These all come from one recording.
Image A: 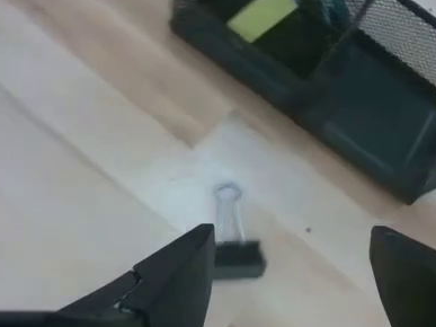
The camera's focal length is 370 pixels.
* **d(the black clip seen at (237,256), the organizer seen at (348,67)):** 16.9 centimetres
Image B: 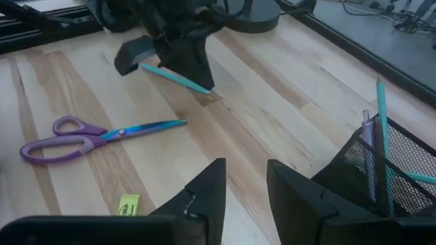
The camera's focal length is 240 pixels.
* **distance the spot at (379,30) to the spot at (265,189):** 288.3 centimetres
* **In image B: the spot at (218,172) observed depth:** 8.8 centimetres
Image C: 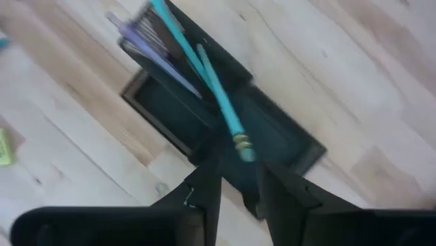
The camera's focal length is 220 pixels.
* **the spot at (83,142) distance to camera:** 29.2 centimetres
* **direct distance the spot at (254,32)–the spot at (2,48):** 32.6 centimetres
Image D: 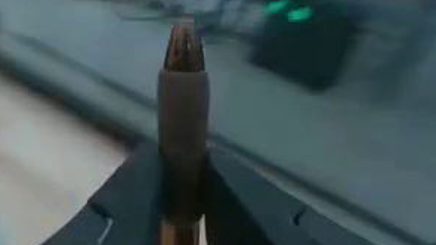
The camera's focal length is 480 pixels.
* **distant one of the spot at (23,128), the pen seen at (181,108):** the spot at (23,128)
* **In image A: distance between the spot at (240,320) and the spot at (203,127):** 11.8 centimetres
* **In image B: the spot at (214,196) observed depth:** 6.9 centimetres
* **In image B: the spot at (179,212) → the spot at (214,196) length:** 1.2 centimetres
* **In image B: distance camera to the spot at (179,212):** 6.0 centimetres
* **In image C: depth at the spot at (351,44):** 26.2 centimetres
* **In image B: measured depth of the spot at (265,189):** 30.6 centimetres
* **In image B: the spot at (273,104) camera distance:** 40.4 centimetres
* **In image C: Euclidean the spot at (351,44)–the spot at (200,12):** 18.7 centimetres
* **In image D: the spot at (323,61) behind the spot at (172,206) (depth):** 281.3 centimetres
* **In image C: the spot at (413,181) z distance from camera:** 27.2 centimetres
